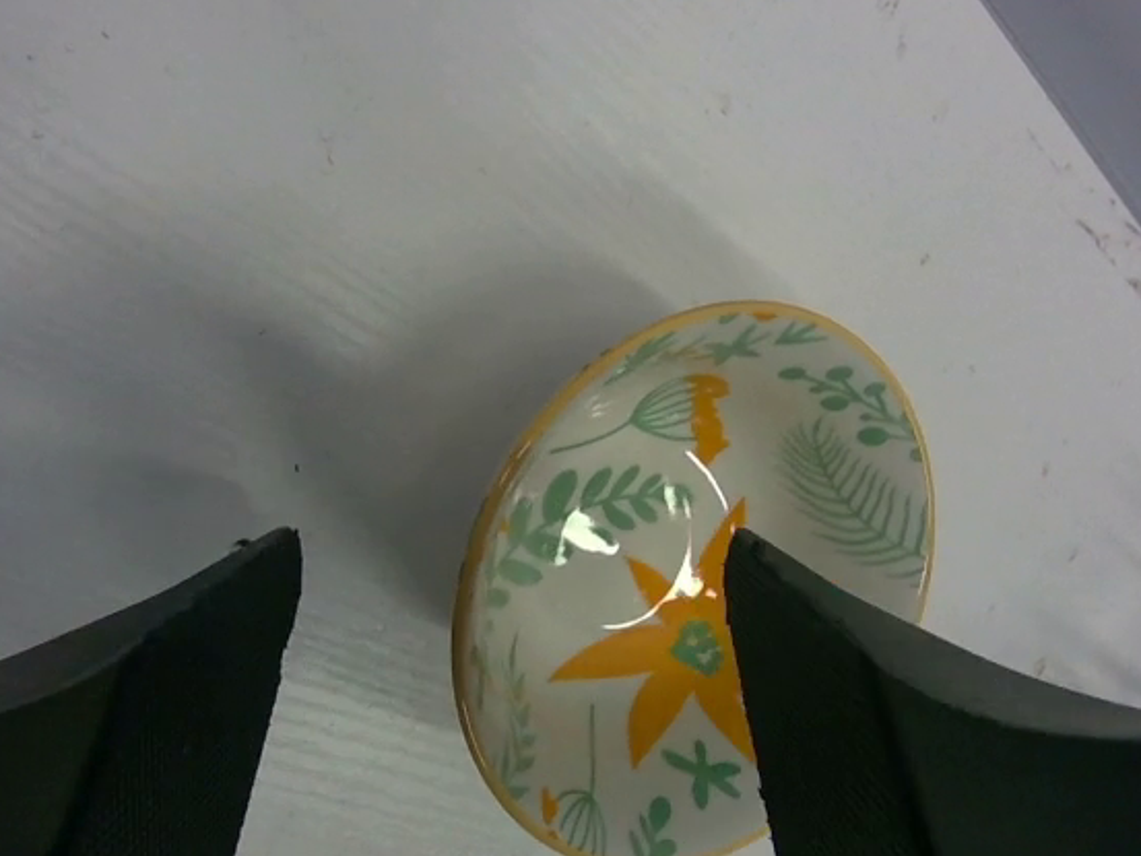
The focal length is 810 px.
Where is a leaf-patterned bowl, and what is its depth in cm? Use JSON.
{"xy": [743, 415], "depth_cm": 19.5}
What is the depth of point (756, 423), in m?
0.195
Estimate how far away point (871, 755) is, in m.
0.078
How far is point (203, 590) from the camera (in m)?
0.112
